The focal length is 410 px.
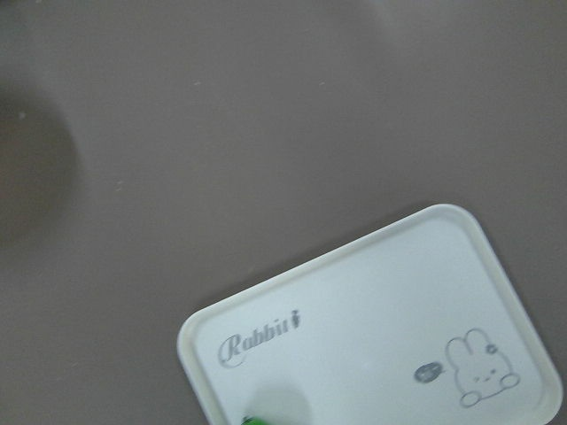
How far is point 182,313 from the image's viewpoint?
0.393m

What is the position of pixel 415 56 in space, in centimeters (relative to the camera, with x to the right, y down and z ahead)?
(13.0, -15.8, 41.0)

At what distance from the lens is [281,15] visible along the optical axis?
417 mm

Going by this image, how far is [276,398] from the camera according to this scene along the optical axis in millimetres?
383

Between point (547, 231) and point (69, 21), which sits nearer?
point (547, 231)

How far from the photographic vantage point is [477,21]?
0.411 metres

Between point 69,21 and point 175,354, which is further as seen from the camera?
point 69,21

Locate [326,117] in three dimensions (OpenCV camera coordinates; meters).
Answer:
(0.042, -0.096, 0.407)

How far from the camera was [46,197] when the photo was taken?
0.406 metres

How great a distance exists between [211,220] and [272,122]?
113 millimetres

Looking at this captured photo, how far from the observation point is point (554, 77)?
0.405 metres

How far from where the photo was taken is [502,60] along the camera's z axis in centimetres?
40.8

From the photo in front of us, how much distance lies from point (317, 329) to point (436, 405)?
128 millimetres

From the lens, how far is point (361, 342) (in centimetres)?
38.5

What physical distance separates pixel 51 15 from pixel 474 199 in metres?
0.464

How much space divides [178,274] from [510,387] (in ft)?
1.073

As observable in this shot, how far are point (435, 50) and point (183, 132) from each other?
263mm

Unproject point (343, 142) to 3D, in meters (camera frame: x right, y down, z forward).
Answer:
(0.058, -0.071, 0.404)

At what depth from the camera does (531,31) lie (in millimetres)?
409

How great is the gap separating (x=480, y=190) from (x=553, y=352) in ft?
0.541

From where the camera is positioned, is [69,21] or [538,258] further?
[69,21]
